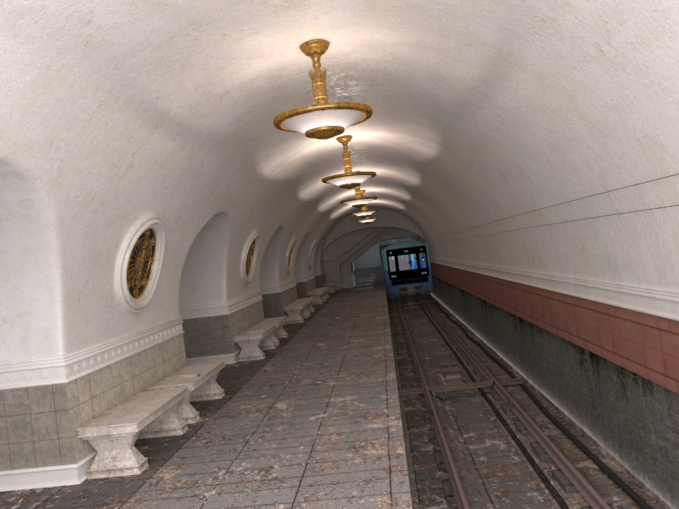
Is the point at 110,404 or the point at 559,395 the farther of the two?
the point at 559,395

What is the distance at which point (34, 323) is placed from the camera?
5.64m

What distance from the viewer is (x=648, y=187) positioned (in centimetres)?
493

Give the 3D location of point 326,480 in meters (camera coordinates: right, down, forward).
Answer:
(-0.11, 1.90, 4.95)

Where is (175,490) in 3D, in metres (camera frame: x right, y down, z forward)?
(-1.44, 2.06, 5.15)

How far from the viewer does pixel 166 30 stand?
4.59 metres

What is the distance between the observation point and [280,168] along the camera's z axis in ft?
36.7

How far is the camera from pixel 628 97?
4.38m

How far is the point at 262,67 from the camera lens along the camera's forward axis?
618cm

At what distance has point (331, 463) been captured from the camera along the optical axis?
210 inches

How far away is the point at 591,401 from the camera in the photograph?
25.8 feet

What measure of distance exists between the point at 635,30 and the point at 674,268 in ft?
7.16

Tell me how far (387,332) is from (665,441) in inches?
309

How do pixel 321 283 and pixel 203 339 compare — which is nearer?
pixel 203 339

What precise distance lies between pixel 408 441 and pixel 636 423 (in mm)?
3376

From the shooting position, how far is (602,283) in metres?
6.64

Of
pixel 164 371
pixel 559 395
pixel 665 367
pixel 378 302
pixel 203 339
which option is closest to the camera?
pixel 665 367

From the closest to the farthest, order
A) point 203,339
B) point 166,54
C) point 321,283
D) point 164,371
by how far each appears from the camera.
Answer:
point 166,54 < point 164,371 < point 203,339 < point 321,283

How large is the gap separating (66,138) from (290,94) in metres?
3.26

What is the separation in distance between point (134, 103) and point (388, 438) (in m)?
3.99

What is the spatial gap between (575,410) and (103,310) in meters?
6.67

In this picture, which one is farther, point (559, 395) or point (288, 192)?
point (288, 192)

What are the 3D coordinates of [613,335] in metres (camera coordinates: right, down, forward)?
(3.05, 0.90, 6.57)
